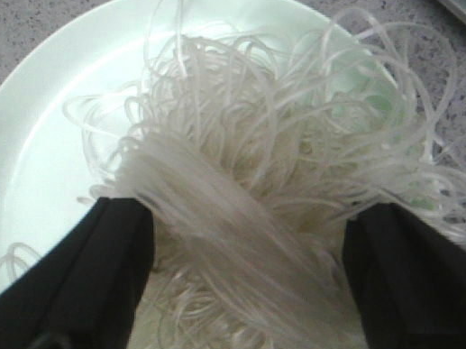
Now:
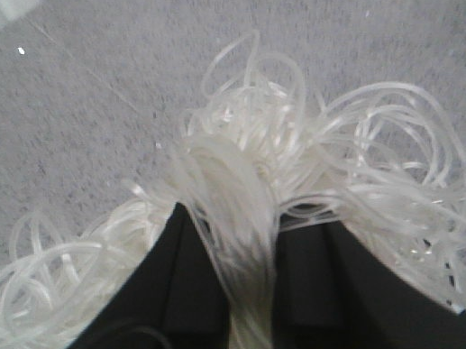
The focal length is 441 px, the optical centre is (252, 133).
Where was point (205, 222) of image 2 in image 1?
moved
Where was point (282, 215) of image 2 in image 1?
moved
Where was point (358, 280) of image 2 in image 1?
on the gripper
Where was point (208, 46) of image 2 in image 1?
out of view
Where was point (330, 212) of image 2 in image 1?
moved
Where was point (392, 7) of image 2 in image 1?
out of view
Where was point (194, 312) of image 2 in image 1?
on the gripper
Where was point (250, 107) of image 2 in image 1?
moved
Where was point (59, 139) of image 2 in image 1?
out of view
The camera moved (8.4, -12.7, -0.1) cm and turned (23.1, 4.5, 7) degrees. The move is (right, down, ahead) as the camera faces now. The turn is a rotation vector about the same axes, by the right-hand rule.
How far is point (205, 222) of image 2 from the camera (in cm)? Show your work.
Same point in image 1: it moved, so can't triangulate
Estimated depth ≈ 10.5 cm
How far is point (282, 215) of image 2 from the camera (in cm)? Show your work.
Same point in image 1: it moved, so can't triangulate
Estimated depth ≈ 11.0 cm
